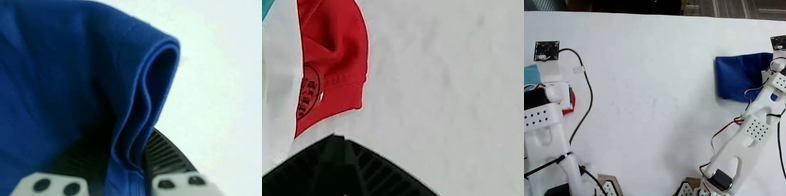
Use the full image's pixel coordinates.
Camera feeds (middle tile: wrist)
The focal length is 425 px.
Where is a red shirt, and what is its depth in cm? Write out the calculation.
Location: (339, 51)
Edges: (301, 48), (367, 47)
Apparent span = √((367 - 301)² + (48 - 47)²) = 66 px
Real span ≈ 3.6 cm
Depth = focal length × real span / apparent span = 425 × 3.6 / 66 = 23.2 cm
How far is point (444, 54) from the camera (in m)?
0.239
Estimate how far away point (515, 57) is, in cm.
23.5
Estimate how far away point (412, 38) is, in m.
0.240
